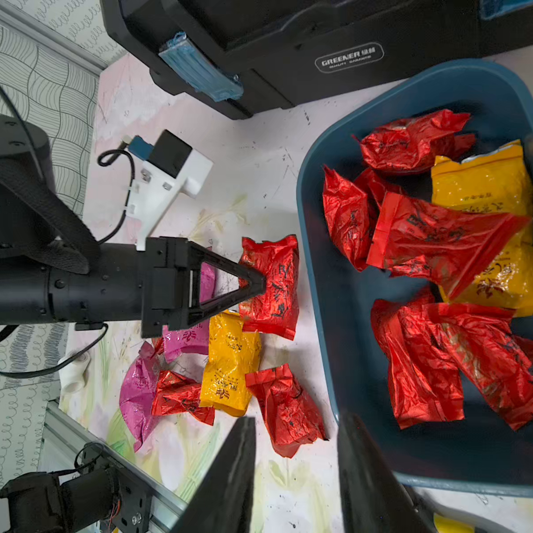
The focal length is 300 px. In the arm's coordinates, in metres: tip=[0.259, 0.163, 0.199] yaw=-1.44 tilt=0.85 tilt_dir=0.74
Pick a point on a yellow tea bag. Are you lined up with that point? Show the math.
Yellow tea bag: pixel (233, 347)
Spot straight below the gripper: (407, 373)
Gap right in the picture ≈ -0.178 m
Gap up in the picture ≈ 0.010 m
Picture right, in the arm's axes = (cos(yaw), sin(yaw)) = (cos(-1.44), sin(-1.44)) = (0.130, -0.991)
Picture up, in the arm's axes = (-sin(yaw), cos(yaw)) = (0.991, 0.130)
Move = gap right × picture right + gap up × picture up = -0.178 × (0.130, -0.991) + 0.010 × (0.991, 0.130) = (-0.013, 0.178) m
Goal = tip + move = (0.259, 0.163) + (-0.013, 0.178) = (0.246, 0.341) m
Length of the move = √((-0.013)² + 0.178²) = 0.178 m
Lined up (within 0.02 m)? 0.178 ≥ 0.02, so no
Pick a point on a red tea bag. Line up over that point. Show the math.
Red tea bag: pixel (292, 417)
Spot straight below the gripper: (407, 373)
Gap right in the picture ≈ -0.109 m
Gap up in the picture ≈ -0.047 m
Picture right, in the arm's axes = (cos(yaw), sin(yaw)) = (cos(-1.44), sin(-1.44)) = (0.130, -0.991)
Picture up, in the arm's axes = (-sin(yaw), cos(yaw)) = (0.991, 0.130)
Move = gap right × picture right + gap up × picture up = -0.109 × (0.130, -0.991) + (-0.047) × (0.991, 0.130) = (-0.061, 0.102) m
Goal = tip + move = (0.259, 0.163) + (-0.061, 0.102) = (0.198, 0.265) m
Length of the move = √((-0.061)² + 0.102²) = 0.119 m
Already lined up (within 0.02 m)? 0.119 ≥ 0.02, so no
